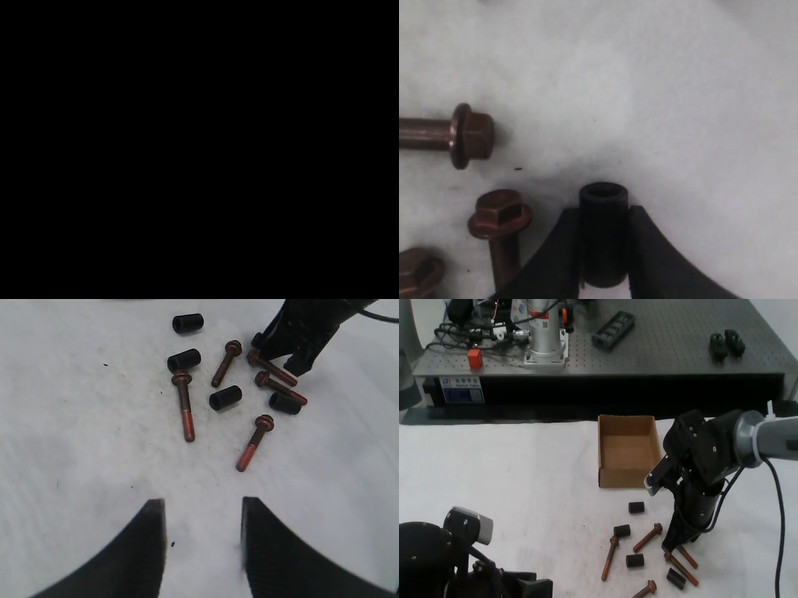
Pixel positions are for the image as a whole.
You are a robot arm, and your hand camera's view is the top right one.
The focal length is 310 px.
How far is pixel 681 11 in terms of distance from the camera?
0.365ft

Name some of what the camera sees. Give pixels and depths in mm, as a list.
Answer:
- black sleeve (604, 239): 101 mm
- white cloth (679, 93): 119 mm
- copper bolt (499, 214): 95 mm

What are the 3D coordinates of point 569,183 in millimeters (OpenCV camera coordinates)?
(-11, 18, 116)

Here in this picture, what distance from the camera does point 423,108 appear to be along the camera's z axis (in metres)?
0.097

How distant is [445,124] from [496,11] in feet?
0.125

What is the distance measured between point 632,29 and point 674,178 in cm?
6.1

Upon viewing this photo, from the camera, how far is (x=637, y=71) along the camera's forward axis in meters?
0.112

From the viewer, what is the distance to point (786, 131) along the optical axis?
0.136m

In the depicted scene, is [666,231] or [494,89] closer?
[494,89]

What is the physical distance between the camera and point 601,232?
0.101 metres

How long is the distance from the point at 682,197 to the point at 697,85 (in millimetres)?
47

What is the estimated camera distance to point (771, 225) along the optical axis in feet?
0.481

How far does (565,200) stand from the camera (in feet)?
0.382

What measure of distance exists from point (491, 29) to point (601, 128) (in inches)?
1.93

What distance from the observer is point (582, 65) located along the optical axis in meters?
0.107

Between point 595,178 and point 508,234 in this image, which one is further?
point 595,178

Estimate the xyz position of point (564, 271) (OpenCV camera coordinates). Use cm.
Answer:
(-0.9, 3.3, 7.6)
